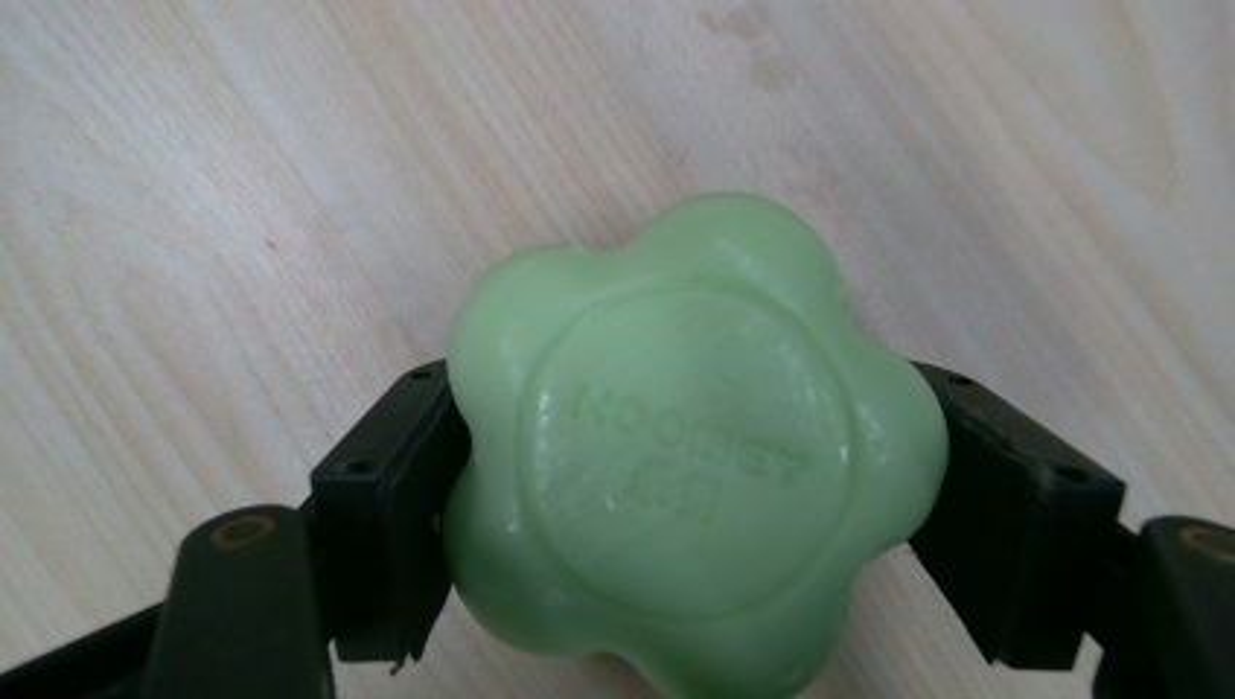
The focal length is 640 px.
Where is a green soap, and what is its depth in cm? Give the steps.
Position in the image: (709, 438)
Edges: (473, 438), (944, 454)
Apparent size = sqrt((944 - 473)^2 + (454 - 438)^2) = 471 px
Physical size ≈ 5.6 cm
Distance = focal length * physical size / apparent size = 640 * 5.6 / 471 = 7.6 cm
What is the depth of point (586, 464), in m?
0.071
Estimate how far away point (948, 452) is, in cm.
8.2
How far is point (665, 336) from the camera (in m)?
0.070
